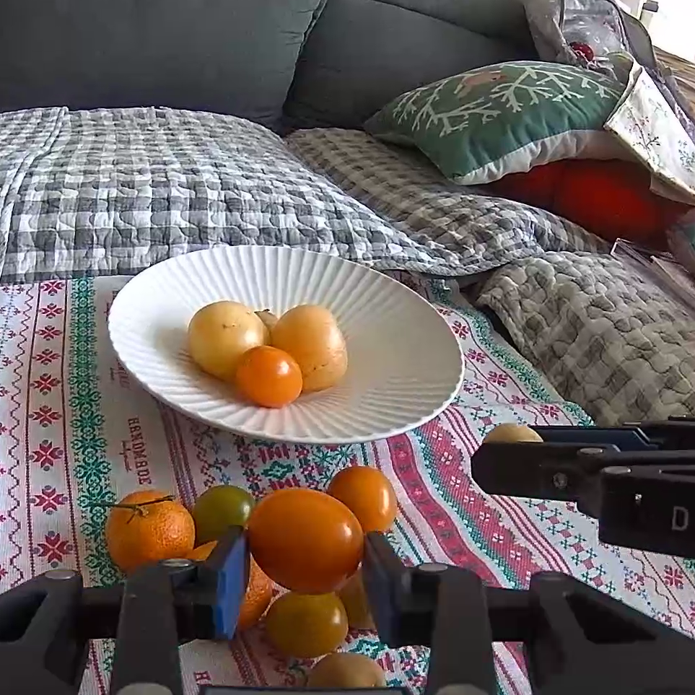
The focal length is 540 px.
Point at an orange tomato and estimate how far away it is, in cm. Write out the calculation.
Location: (306, 537)
Opposite edges: (282, 585), (327, 494)
Span in pixels = √((327 − 282)² + (585 − 494)²) = 102 px
Physical span ≈ 2.9 cm
Depth = focal length × physical span ÷ span in pixels = 540 × 2.9 ÷ 102 = 15.4 cm
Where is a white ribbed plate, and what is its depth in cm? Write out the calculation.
Location: (406, 368)
Opposite edges: (110, 311), (461, 378)
Span in pixels = √((461 − 110)² + (378 − 311)²) = 357 px
Physical span ≈ 20.6 cm
Depth = focal length × physical span ÷ span in pixels = 540 × 20.6 ÷ 357 = 31.2 cm
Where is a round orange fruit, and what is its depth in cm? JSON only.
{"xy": [149, 524], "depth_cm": 20.6}
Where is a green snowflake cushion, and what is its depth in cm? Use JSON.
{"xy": [486, 123], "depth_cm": 51.5}
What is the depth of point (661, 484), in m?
0.103
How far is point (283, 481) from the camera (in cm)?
27.3
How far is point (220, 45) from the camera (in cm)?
70.7
